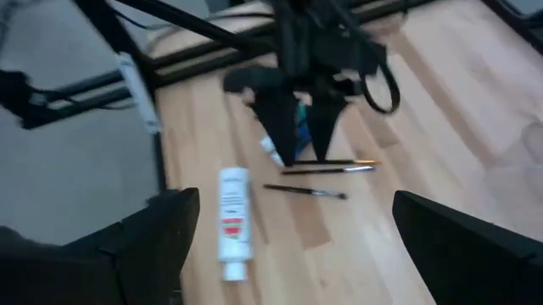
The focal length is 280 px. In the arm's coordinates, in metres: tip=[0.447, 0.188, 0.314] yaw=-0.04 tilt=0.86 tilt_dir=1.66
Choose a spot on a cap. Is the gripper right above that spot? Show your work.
Cap: at (234, 268)
Where the gripper would land: (311, 272)
Offset right in the picture ~ -0.103 m
Offset up in the picture ~ 0.003 m
Picture right, in the arm's axes = (cos(yaw), sin(yaw)) = (cos(-0.04), sin(-0.04)) = (0.999, -0.040)
Picture up, in the arm's axes = (-sin(yaw), cos(yaw)) = (0.040, 0.999)
Move = offset right * picture right + offset up * picture up = -0.103 * (0.999, -0.040) + 0.003 * (0.040, 0.999) = (-0.103, 0.007) m
Goal = tip + move = (0.447, 0.188) + (-0.103, 0.007) = (0.344, 0.195) m
Length of the move = sqrt((-0.103)**2 + 0.007**2) = 0.103 m
Lined up (within 0.02 m)? 0.103 >= 0.02, so no
